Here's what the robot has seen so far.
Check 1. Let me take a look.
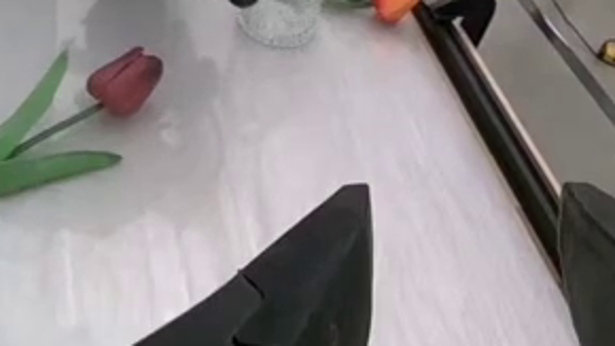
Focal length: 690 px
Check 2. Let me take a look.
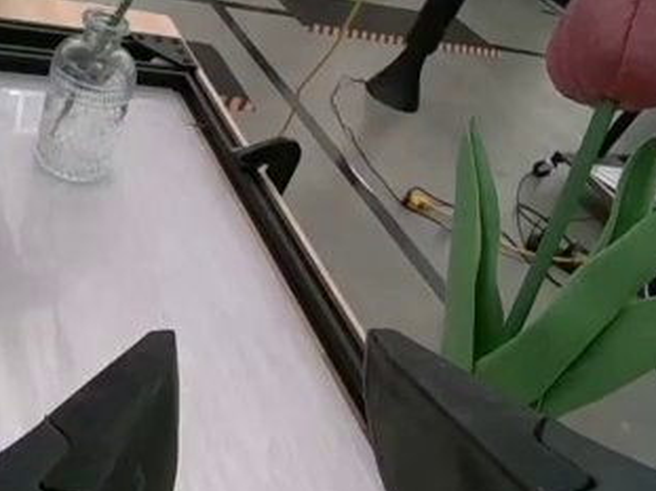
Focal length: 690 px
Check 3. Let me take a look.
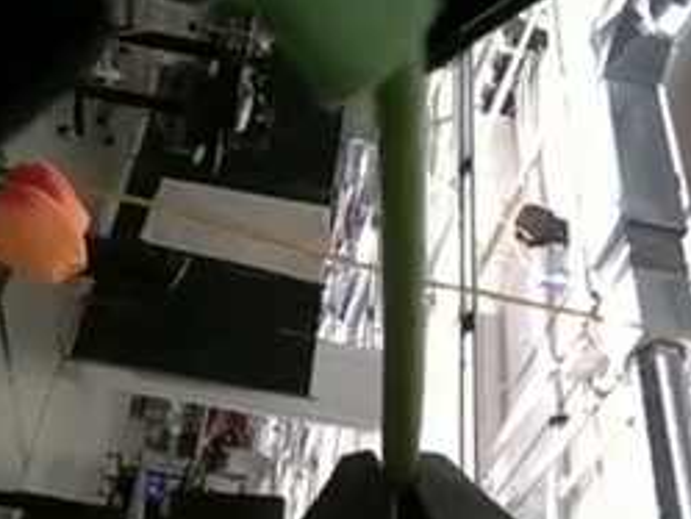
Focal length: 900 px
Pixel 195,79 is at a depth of 205.4 inches.
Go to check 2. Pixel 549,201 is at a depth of 120.1 inches.
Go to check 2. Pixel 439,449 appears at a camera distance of 3.2 inches.
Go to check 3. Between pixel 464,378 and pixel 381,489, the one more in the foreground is pixel 381,489.
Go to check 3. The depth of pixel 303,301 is 227.4 inches.
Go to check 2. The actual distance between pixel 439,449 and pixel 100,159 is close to 19.8 inches.
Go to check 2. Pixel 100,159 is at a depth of 21.0 inches.
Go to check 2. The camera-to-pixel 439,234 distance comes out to 97.4 inches.
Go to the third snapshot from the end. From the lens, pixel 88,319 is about 14.6 inches away.
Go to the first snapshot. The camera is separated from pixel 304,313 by 2.6 inches.
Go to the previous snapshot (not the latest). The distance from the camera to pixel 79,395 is 3.0 inches.
